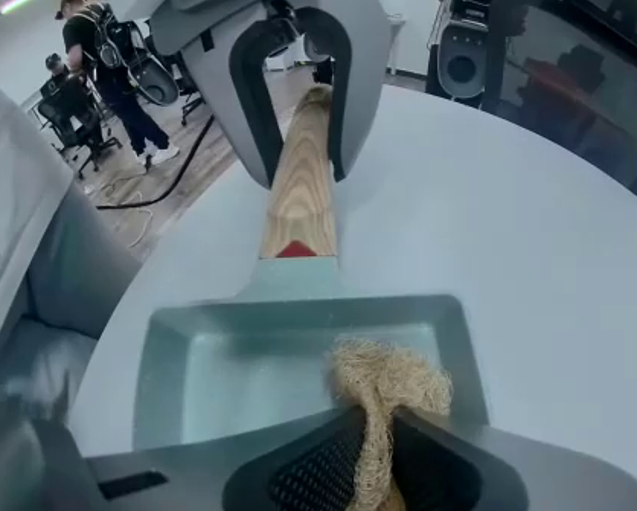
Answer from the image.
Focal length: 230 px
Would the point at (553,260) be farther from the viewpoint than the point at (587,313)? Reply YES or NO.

YES

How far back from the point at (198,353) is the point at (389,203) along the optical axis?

I'd say 4.9 centimeters.

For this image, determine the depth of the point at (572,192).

Roughly 16.8 centimeters from the viewpoint.

